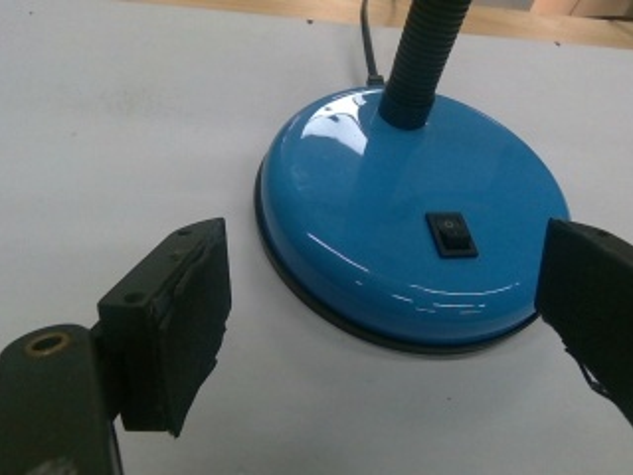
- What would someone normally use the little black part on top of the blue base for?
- Turning the device on or off
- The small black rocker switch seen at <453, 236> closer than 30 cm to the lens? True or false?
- true
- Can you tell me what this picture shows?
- A glossy round blue base with a black switch and a ribbed black neck, probably a desk lamp, stands on a pale surface between two dark gripper fingers.
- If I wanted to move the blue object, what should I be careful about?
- Mind the attached power cord
